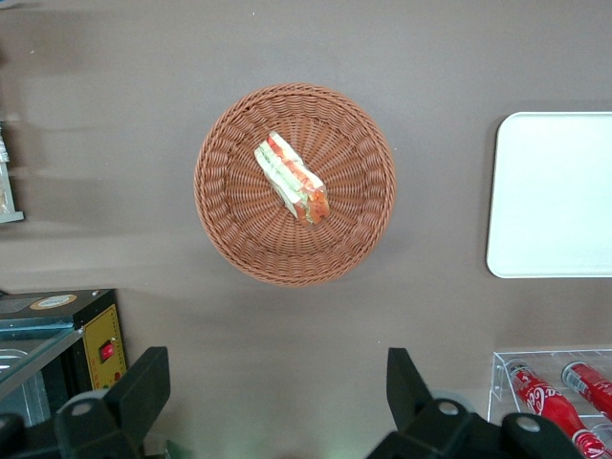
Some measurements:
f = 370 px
Please verify whether the lens is less than 100 cm from the surface at 382,172.
Yes.

How far is it from the surface at 507,388 over to the cream tray at pixel 554,195, in cm?
34.7 cm.

closest to cam between the sandwich and the surface at 279,332?
The sandwich.

Where along the depth axis is the round reddish-brown wicker basket at pixel 224,206, counting from the camera, in cm?
57.7 cm.

Depth estimate for the red button, please. Use cm.
56.9 cm.

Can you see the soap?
No.

